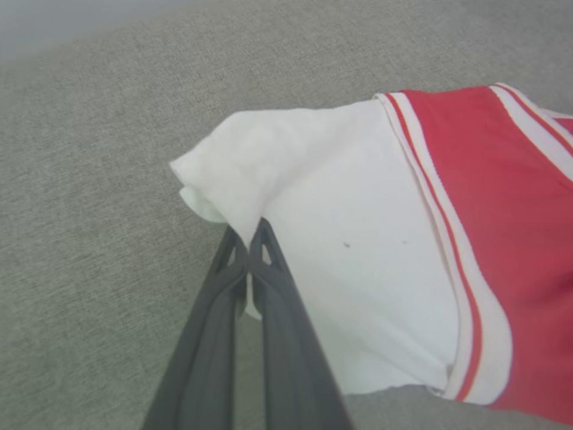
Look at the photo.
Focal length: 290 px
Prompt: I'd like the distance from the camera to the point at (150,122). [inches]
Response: 6.2 inches

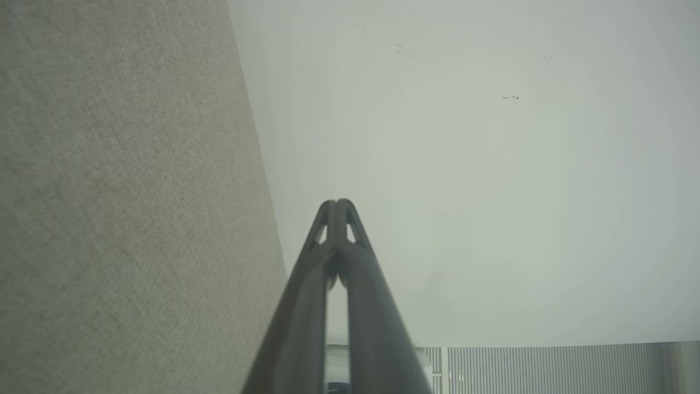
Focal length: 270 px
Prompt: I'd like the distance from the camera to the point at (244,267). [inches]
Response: 12.6 inches

